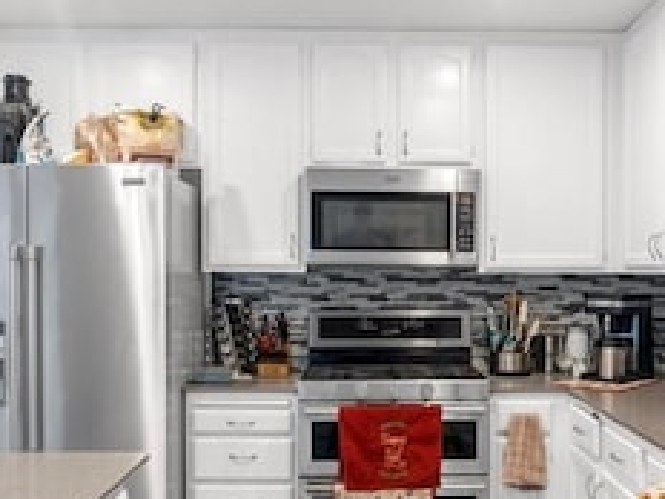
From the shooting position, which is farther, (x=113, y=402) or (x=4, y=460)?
(x=113, y=402)

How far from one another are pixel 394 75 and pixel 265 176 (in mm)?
719

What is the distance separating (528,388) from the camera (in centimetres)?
331

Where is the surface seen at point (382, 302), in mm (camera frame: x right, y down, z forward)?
(245, 253, 3898)

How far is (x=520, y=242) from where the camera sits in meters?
3.62

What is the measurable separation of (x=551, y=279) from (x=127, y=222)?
1.96 m

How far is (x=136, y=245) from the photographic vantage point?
126 inches

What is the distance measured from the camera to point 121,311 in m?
3.18

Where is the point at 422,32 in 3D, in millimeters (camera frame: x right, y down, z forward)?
(409, -952, 3690)

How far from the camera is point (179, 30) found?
3738 mm

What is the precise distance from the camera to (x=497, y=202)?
3627 mm

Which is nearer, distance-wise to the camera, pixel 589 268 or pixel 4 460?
pixel 4 460

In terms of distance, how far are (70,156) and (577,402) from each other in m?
2.33

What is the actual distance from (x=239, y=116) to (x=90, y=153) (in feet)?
2.18

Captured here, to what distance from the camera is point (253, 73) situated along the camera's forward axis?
3704mm

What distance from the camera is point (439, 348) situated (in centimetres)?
368

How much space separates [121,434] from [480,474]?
1.38 metres

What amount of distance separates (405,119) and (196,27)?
997 mm

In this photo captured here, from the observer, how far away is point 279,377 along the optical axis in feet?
11.9

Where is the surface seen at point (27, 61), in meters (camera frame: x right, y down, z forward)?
(-1.32, -0.81, 3.76)
